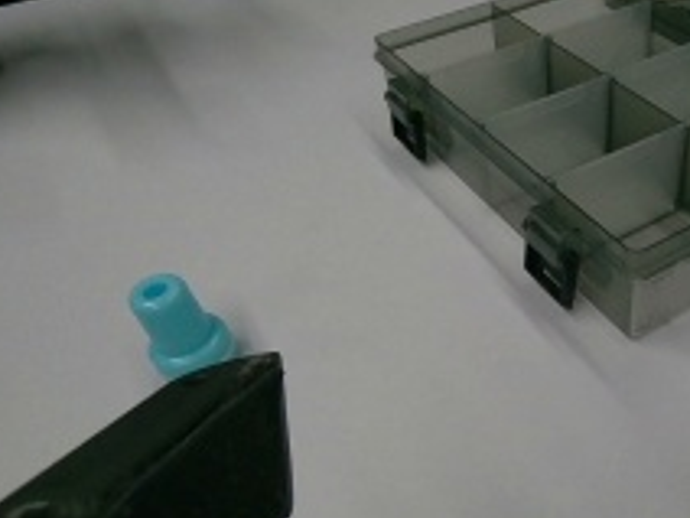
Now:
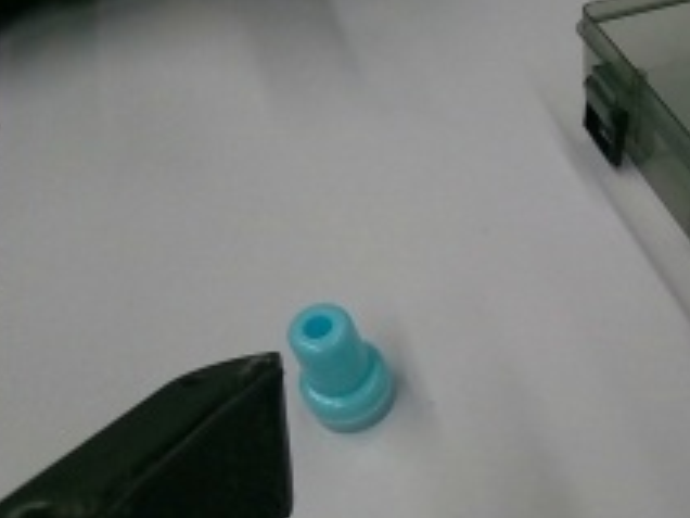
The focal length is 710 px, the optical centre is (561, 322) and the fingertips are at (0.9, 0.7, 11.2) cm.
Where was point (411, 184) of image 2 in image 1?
[247, 200]
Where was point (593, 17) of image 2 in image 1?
[388, 46]
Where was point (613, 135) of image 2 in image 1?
[414, 134]
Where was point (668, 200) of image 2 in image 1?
[467, 177]
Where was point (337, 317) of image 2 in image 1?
[173, 282]
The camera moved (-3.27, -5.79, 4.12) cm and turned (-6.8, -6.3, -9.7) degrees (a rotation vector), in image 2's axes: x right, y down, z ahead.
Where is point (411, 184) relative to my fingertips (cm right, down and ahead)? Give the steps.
Same point in image 1: (247, 200)
Lens distortion: small
Corrected for the turn = (247, 200) rotated by (6.8, 6.3, 9.7) degrees = (359, 73)
Parallax in y = 73 - 184 = -111 px
Pixels from centre = 73 - 322 = -249 px
Depth = (focal length × move down - pixels from centre × move ahead) / parallax = (710 × (-5.79) - (-249) × 4.12) / (-111) = (-4110.9 - (-1025.88)) / (-111) = -3085.02 / (-111) = 27.8 cm
Right of the camera = (x - centre x) × depth / focal length = (411 - 561) × 27.8 / 710 = -5.9 cm
Down from the camera = (y - centre y) × depth / focal length = (184 - 322) × 27.8 / 710 = -5.4 cm
From the fingertips = (right, down, depth) - fingertips = (-5.9, -5.4, 27.8) - (0.9, 0.7, 11.2) = (-6.8, -6.1, 16.6) cm
Between the fingers? no
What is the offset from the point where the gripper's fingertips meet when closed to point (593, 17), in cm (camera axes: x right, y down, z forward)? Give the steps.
Same point in image 1: (388, 46)
Lens distortion: small
Corrected for the turn = (388, 46) rotated by (6.8, 6.3, 9.7) degrees = (519, -70)
Parallax in y = -70 - 17 = -87 px
Pixels from centre = -70 - 322 = -392 px
Depth = (focal length × move down - pixels from centre × move ahead) / parallax = (710 × (-5.79) - (-392) × 4.12) / (-87) = (-4110.9 - (-1615.04)) / (-87) = -2495.86 / (-87) = 28.7 cm
Right of the camera = (x - centre x) × depth / focal length = (593 - 561) × 28.7 / 710 = 1.3 cm
Down from the camera = (y - centre y) × depth / focal length = (17 - 322) × 28.7 / 710 = -12.3 cm
From the fingertips = (right, down, depth) - fingertips = (1.3, -12.3, 28.7) - (0.9, 0.7, 11.2) = (0.4, -13.0, 17.5) cm
Between the fingers? no
